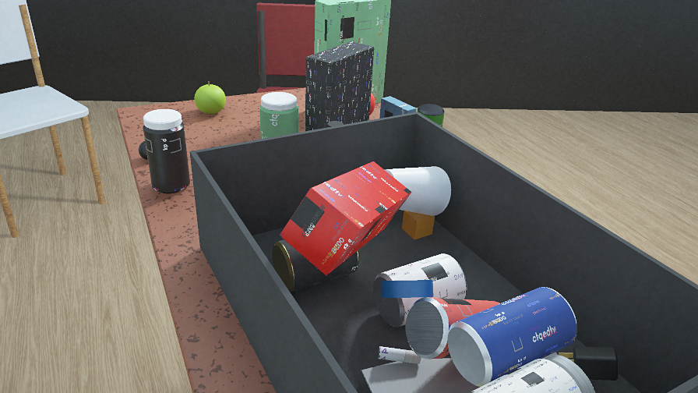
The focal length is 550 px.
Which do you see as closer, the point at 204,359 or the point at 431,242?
the point at 204,359

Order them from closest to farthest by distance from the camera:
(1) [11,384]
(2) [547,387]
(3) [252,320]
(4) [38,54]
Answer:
1. (2) [547,387]
2. (3) [252,320]
3. (1) [11,384]
4. (4) [38,54]

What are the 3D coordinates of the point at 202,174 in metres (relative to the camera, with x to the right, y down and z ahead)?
(-0.200, -0.030, 0.751)

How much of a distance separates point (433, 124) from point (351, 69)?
32.0 cm

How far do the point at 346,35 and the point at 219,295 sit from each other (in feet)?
2.487

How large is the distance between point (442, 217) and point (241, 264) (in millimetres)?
416

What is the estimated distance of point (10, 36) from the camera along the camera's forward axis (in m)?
2.356

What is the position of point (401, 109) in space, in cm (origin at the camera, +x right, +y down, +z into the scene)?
(12.0, -19.7, 125.3)

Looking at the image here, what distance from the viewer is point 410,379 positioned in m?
0.639

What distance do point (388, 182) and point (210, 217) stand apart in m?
0.250

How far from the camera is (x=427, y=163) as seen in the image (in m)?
0.963

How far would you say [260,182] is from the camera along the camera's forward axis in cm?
86.9

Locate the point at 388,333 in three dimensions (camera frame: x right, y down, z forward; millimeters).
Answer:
(52, 182, 733)

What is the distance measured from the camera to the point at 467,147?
0.859 meters

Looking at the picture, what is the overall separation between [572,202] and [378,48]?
1788 millimetres

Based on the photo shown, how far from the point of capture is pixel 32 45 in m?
2.423

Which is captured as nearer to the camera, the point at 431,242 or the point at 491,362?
the point at 491,362

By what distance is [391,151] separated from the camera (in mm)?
972

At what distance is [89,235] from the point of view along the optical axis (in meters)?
2.329

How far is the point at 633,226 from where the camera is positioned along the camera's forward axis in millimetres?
2605

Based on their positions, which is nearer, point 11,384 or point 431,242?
point 431,242

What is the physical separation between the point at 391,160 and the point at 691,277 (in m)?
1.917

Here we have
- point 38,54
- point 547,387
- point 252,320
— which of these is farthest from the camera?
point 38,54
